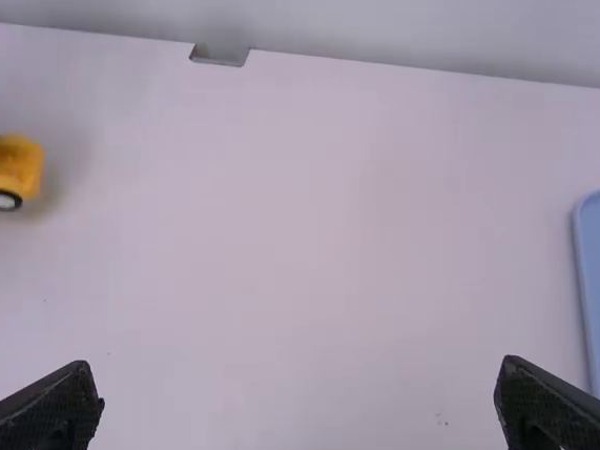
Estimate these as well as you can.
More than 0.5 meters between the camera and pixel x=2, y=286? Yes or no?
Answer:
No.
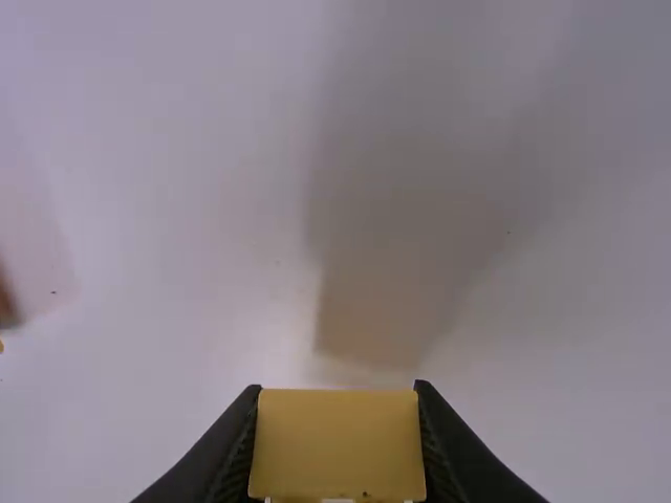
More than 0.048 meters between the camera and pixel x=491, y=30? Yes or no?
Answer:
Yes.
